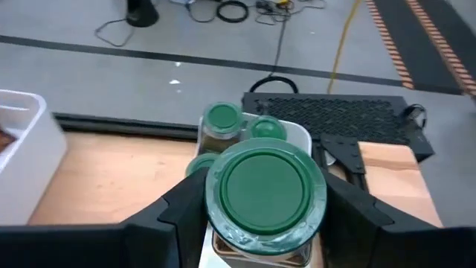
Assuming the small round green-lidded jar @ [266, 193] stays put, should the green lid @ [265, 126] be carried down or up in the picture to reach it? down
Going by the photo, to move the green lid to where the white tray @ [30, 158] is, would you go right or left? left
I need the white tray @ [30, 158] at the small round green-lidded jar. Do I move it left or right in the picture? right
